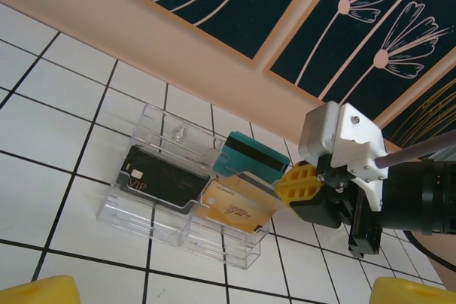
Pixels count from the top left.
Measuring how far the black card seen at column 149, row 177 is from the tan-gold credit card seen at column 231, row 208, with the tape's end hooked on the tan-gold credit card seen at column 231, row 208, which way does the tape run across the photo: left or right?
(A) left
(B) right
A
If a flashlight at the tan-gold credit card seen at column 231, row 208 were aimed straight at the black card seen at column 149, row 177, which way across the photo would its beam point, left or right?
(A) right
(B) left
B
